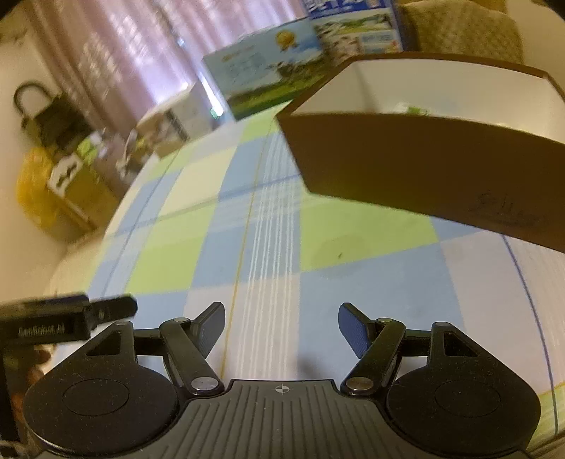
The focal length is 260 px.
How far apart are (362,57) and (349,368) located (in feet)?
1.49

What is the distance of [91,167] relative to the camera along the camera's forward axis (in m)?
1.03

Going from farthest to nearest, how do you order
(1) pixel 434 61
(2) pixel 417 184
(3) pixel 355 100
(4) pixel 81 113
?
(4) pixel 81 113, (3) pixel 355 100, (1) pixel 434 61, (2) pixel 417 184

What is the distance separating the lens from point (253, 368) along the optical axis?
0.23 meters

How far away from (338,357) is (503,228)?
0.21m

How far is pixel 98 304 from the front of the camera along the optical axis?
0.493 ft

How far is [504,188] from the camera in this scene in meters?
0.17

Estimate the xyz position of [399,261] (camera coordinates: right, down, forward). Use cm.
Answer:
(11.5, 1.7, 23.9)

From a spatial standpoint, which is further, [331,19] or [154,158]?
[154,158]

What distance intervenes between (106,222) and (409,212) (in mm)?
1485

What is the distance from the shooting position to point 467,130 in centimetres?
15.5

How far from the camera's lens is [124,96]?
1379 millimetres

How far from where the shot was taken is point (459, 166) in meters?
0.18

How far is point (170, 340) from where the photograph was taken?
0.08 metres

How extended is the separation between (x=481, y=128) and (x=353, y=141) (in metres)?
0.13

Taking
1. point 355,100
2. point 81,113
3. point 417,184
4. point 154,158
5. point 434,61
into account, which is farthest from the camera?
point 81,113

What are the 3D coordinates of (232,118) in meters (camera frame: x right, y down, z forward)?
(-0.138, -0.355, 0.679)

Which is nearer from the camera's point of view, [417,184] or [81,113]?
[417,184]

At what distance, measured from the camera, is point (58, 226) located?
126.7cm

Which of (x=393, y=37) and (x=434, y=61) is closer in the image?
(x=434, y=61)

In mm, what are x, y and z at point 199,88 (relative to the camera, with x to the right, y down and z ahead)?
(-238, -455, 650)

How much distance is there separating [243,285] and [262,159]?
0.859 ft

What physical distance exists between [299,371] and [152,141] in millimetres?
699
